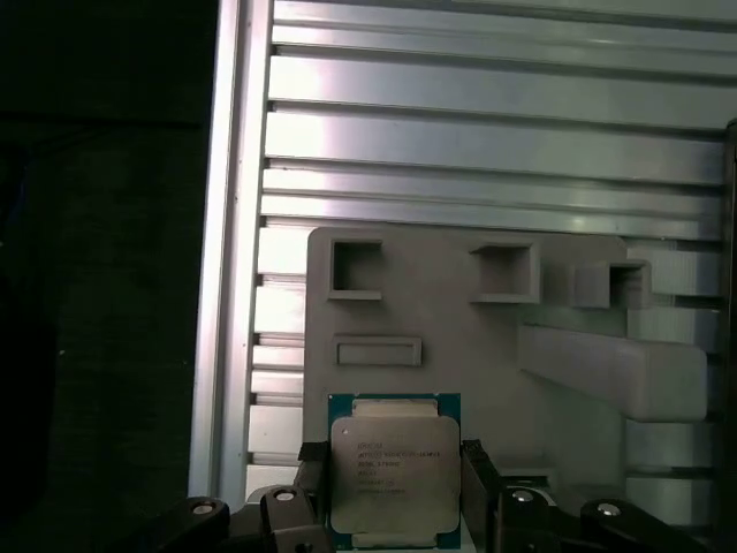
| the surface at (605, 370) z distance from camera | 7.5 inches |
| deeper of the surface at (98, 434) and the surface at (404, 327) | the surface at (98, 434) |
| camera-to-surface at (189, 313) distance | 44.2 inches |
| measured depth of the grey moulded plastic tray at (461, 334) | 12.0 inches |
